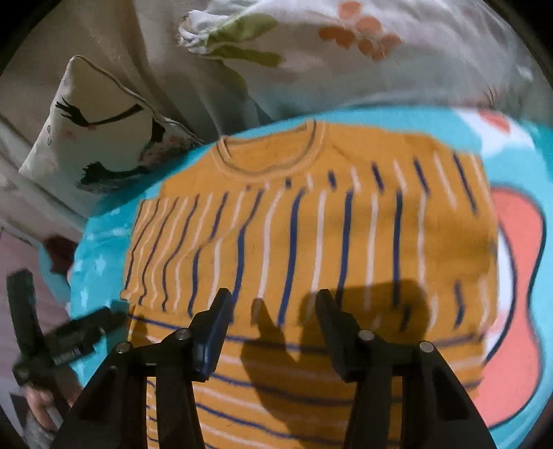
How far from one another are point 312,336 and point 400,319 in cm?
6.4

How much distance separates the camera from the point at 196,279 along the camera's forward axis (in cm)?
17.5

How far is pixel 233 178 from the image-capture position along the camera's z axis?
22.9 centimetres

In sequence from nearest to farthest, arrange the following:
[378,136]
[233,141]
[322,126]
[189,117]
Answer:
[378,136] < [322,126] < [233,141] < [189,117]

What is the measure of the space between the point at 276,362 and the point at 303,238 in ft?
0.322

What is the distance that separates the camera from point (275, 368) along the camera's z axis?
0.142 meters

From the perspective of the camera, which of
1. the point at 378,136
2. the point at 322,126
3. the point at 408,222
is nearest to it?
the point at 408,222

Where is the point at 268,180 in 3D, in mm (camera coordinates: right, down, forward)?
(-5, -56, 204)

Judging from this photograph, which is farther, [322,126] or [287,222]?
[322,126]

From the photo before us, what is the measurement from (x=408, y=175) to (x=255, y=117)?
0.257m

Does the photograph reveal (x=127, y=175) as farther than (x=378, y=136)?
Yes

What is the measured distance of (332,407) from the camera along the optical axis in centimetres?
11.3

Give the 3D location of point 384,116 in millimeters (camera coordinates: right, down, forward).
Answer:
(134, -147, 200)

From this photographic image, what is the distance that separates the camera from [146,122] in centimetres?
24.0

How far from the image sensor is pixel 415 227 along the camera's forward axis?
13.1cm

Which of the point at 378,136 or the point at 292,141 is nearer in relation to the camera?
the point at 378,136

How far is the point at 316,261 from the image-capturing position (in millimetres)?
149

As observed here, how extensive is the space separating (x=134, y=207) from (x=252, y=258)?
0.996ft

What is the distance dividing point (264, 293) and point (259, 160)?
151 mm

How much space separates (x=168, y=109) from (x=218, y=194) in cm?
22.1

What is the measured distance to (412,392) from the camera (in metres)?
0.045

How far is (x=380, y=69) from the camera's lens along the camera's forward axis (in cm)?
15.6

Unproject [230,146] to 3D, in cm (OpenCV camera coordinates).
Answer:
(-5.6, -11.9, 25.7)
